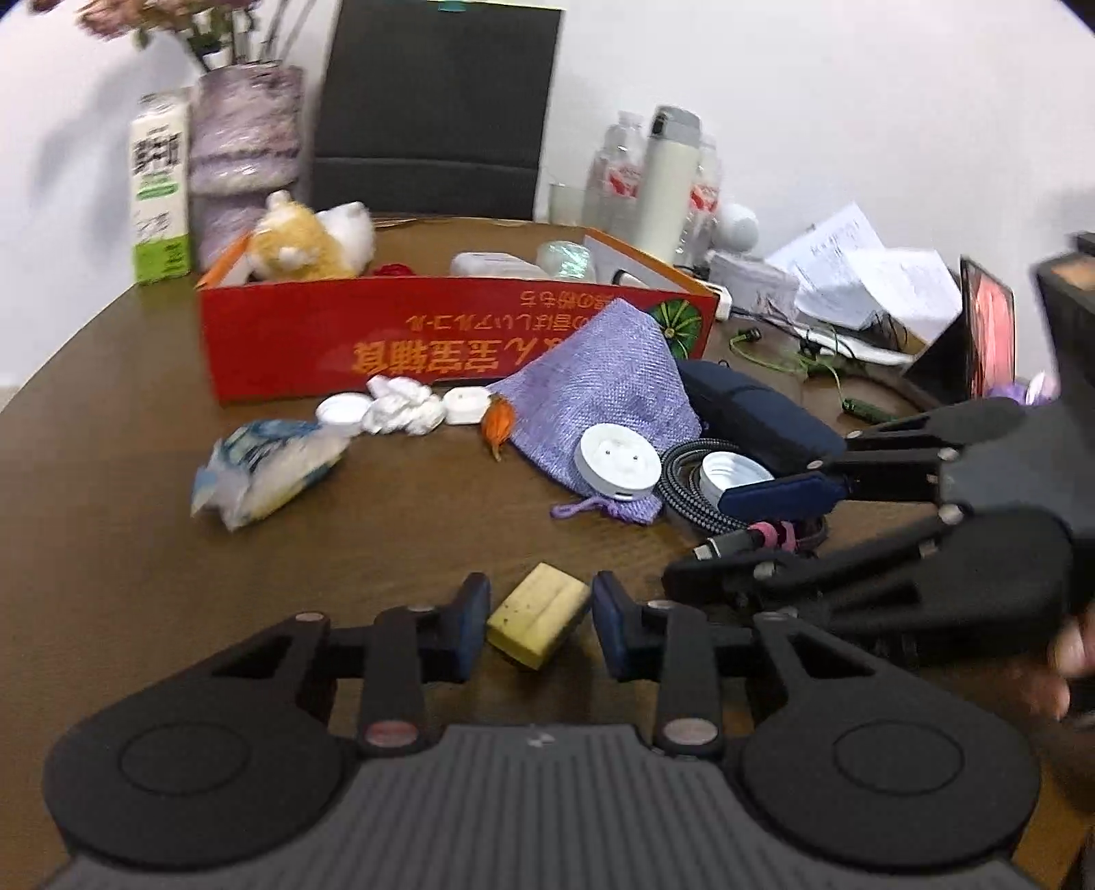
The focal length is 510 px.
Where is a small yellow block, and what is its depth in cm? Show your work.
Position in the image: (541, 617)
Endpoints: (511, 591), (565, 636)
Size in the image = √((565 − 511)² + (636 − 591)²) = 70 px
Real size ≈ 2.2 cm
Distance from the camera = focal length × real size / size in the image = 510 × 2.2 / 70 = 16.0 cm
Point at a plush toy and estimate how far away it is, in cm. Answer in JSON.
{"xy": [308, 240], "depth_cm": 30.8}
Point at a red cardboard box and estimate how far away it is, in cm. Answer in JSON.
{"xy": [411, 336], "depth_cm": 26.7}
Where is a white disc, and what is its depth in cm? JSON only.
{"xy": [616, 463], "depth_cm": 22.4}
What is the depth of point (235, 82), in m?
0.338
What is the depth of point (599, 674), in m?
0.157
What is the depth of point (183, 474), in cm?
20.0
